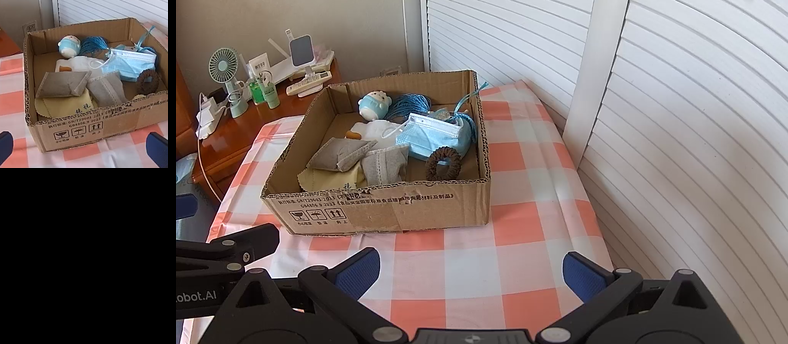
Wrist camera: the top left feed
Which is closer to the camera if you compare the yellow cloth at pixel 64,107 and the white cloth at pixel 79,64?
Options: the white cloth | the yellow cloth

the yellow cloth

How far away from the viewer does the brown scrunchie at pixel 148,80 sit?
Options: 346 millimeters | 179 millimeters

346 millimeters

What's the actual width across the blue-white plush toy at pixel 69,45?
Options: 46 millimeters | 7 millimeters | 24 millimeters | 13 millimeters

46 millimeters

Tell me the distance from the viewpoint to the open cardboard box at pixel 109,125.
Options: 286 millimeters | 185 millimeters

286 millimeters

